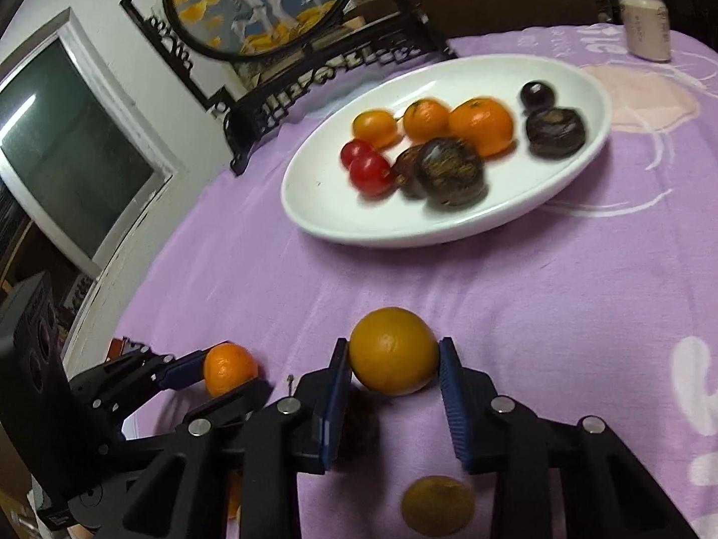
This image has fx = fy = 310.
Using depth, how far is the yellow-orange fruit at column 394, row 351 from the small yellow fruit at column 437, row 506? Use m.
Approximately 0.059 m.
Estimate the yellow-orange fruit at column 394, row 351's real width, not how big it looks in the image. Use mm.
I'd estimate 35 mm.
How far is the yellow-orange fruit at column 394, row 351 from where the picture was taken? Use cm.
I'd say 10.9 cm.
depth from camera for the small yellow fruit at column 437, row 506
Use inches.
The camera is 3.1 in from the small yellow fruit at column 437, row 506.
